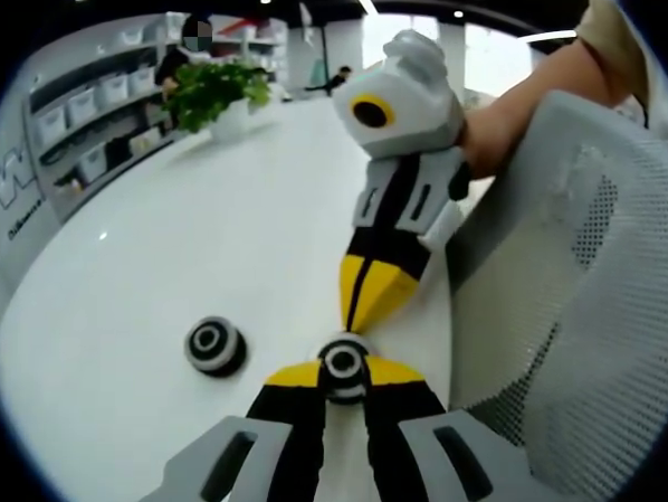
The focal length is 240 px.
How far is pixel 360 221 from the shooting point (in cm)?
16.6

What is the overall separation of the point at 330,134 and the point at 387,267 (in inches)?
20.63

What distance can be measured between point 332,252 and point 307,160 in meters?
0.26

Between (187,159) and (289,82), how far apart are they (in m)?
4.30

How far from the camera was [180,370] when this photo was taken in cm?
13.6

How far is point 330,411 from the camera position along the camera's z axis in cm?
11.7

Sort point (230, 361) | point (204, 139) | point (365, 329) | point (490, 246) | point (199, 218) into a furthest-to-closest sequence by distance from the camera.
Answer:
point (204, 139) → point (199, 218) → point (490, 246) → point (365, 329) → point (230, 361)

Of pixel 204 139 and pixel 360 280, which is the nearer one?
pixel 360 280

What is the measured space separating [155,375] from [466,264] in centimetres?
29.5

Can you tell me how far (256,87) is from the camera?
56.1cm

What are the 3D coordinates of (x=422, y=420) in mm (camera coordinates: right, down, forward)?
(27, 52, 56)

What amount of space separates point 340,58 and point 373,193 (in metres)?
5.03

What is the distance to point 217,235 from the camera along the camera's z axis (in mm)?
260

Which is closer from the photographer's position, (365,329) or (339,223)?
(365,329)

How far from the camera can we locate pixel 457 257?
219 mm

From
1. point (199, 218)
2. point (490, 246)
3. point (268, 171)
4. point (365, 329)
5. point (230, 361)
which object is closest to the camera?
point (230, 361)

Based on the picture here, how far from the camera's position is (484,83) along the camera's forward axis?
2990mm

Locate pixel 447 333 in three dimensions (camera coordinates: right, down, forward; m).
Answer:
(0.081, 0.059, 0.149)

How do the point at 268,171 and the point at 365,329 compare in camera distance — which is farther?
the point at 268,171

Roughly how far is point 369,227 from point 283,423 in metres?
0.12

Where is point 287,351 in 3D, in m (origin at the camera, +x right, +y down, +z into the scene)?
(-0.032, 0.069, 0.150)

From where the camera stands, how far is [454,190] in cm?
12.3

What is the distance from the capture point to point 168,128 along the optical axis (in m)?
1.92
